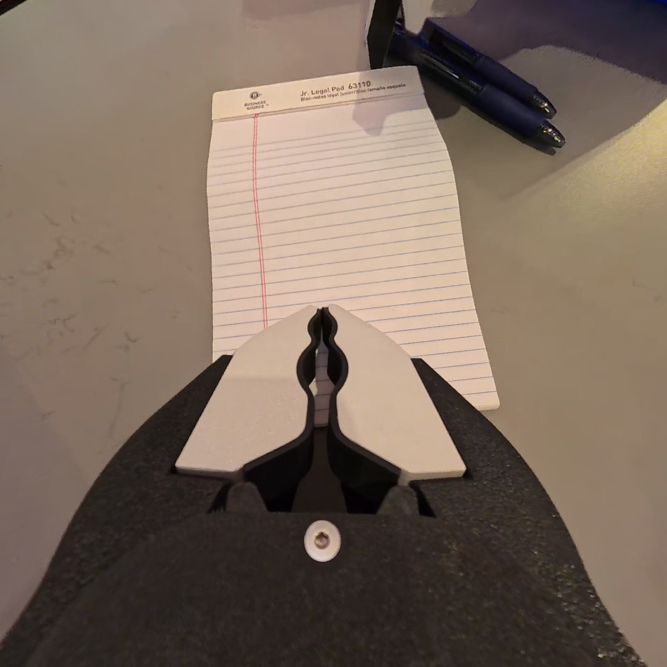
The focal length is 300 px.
The surface at (207, 7) has a depth from the camera of 21.0 centimeters.
The camera depth at the surface at (649, 632) is 11.7 centimeters.
Measured from the camera, the surface at (215, 370) is 8.9 centimeters away.
The camera sees the surface at (356, 1) at a depth of 20.7 centimeters.
Seen from the camera, the surface at (58, 96) lies at a depth of 19.3 centimeters.
The distance between the lens and the surface at (562, 395) is 13.9 centimeters.
In camera coordinates, the surface at (127, 374) has a depth of 14.6 centimeters.
